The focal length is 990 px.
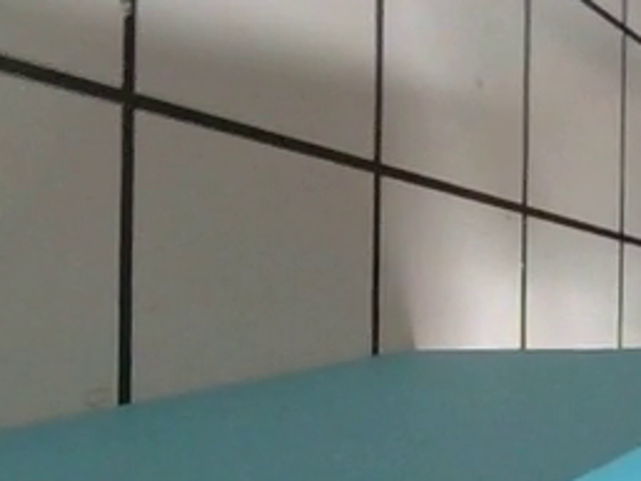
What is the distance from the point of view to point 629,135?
485 mm

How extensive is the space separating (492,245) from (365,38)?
9.9cm

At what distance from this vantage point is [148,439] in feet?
0.600

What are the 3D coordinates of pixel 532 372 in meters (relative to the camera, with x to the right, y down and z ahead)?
(0.051, 0.032, 0.234)

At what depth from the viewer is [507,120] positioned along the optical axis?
0.386 m

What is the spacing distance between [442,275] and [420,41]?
3.10 inches

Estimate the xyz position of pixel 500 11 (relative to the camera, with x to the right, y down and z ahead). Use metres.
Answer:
(0.069, -0.086, 0.386)

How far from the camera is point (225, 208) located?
26.3cm

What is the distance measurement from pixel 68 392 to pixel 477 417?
0.093 meters

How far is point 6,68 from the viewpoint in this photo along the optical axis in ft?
0.704

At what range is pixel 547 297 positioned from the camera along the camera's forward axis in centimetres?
40.6

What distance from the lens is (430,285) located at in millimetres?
336

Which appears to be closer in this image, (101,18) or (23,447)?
(23,447)

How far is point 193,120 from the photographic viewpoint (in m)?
0.256

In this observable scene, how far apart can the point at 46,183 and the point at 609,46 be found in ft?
1.067

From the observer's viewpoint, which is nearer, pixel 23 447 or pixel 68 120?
pixel 23 447

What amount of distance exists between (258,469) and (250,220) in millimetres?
126

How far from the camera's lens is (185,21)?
256 millimetres

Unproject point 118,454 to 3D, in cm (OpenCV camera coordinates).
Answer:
(-3.5, 3.7, 17.0)
